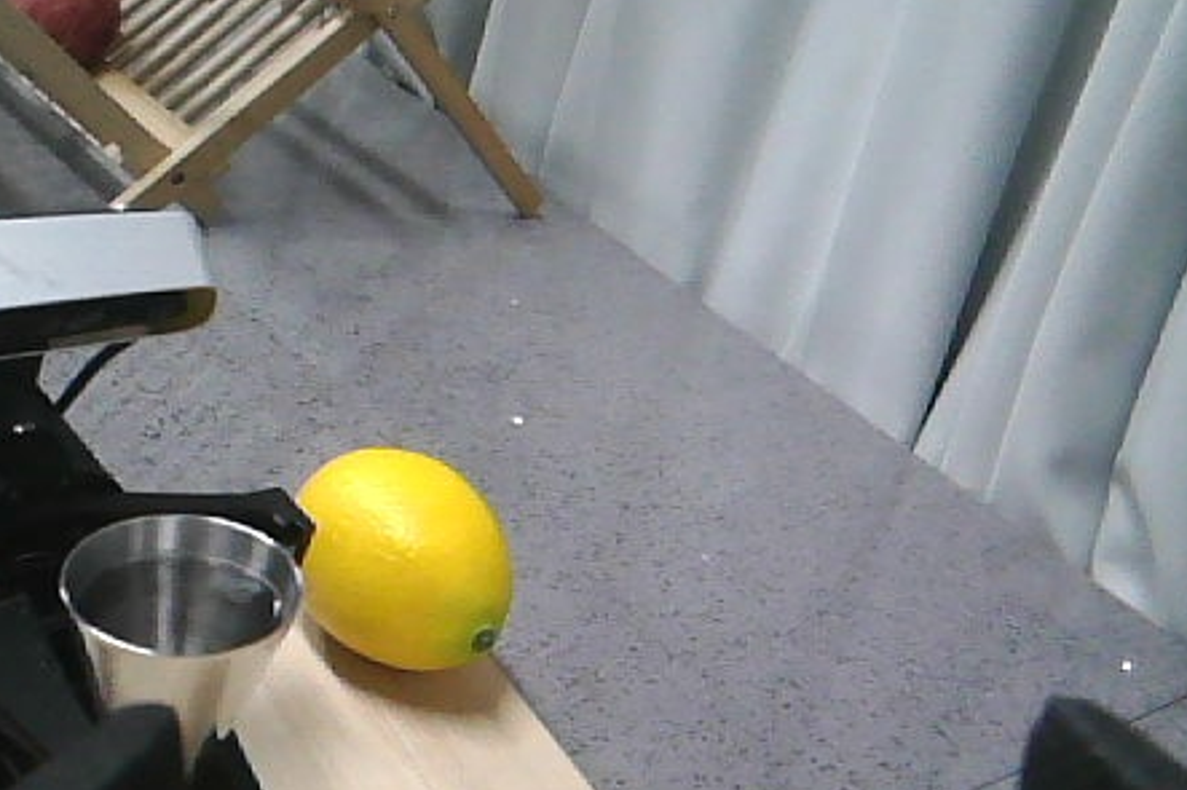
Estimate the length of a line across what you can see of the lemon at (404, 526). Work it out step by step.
Physical span ≈ 7.2 cm
Opposite edges: (399, 449), (414, 670)
Span in the image = sqrt((414 - 399)^2 + (670 - 449)^2) = 222 px
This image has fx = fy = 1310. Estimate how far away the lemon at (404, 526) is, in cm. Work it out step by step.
Depth = focal length * physical span / span in the image = 1310 * 7.2 / 222 = 42.5 cm
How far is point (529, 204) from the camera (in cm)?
89.7
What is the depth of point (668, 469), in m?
0.64
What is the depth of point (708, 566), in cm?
57.7
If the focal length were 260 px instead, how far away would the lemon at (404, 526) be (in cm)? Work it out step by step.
Depth = focal length * physical span / span in the image = 260 * 7.2 / 222 = 8.4 cm
